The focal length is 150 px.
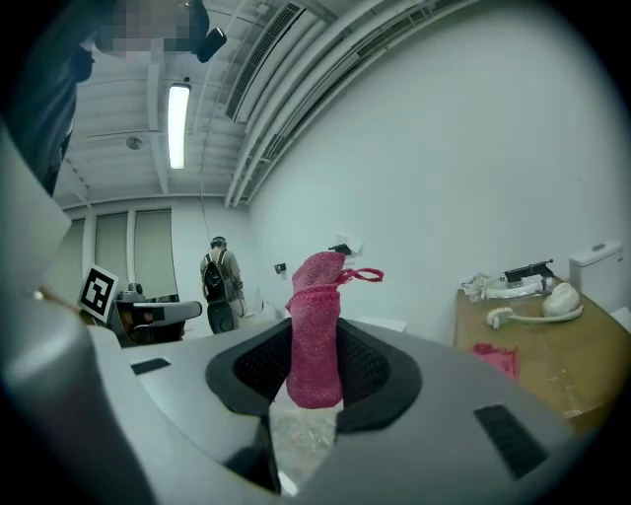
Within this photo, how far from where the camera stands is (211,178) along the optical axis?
2.15 metres

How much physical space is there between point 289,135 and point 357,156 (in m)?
1.06

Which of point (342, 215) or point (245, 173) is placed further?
point (245, 173)

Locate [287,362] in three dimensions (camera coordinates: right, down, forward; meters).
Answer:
(-0.021, 0.080, 0.090)

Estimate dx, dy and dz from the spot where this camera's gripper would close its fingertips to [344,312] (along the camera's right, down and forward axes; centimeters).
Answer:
(26.4, 53.1, 121.4)

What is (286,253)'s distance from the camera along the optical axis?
1.94 m

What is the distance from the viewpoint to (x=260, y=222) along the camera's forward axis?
8.139 ft

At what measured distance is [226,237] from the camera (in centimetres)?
258.3

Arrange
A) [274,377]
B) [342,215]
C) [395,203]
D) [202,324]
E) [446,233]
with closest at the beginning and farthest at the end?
[274,377], [446,233], [395,203], [342,215], [202,324]

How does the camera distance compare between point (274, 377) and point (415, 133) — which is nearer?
point (274, 377)

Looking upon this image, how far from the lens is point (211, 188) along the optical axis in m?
2.35

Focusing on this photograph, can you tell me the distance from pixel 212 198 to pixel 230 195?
23.42 inches

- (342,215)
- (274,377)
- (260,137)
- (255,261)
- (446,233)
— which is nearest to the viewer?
(274,377)

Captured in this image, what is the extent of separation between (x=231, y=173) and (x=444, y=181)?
2895 mm

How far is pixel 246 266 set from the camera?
8.837 ft

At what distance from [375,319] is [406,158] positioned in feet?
3.63

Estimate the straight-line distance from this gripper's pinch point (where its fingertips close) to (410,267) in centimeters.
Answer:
96.6

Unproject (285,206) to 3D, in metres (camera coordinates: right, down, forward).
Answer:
(-0.402, -0.546, 1.838)

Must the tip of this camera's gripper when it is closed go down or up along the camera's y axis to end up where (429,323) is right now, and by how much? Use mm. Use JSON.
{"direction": "down", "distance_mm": 425}

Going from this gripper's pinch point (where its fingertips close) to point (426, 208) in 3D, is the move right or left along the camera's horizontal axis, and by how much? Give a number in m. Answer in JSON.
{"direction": "right", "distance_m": 0.648}

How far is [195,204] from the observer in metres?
2.32

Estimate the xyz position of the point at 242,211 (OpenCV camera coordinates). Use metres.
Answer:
(-1.554, -0.789, 2.862)

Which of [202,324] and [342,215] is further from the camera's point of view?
[202,324]

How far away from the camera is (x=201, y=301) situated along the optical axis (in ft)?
6.82

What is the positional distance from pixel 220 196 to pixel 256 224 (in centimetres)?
105.1

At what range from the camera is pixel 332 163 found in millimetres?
1207

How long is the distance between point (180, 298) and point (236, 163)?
2396 mm
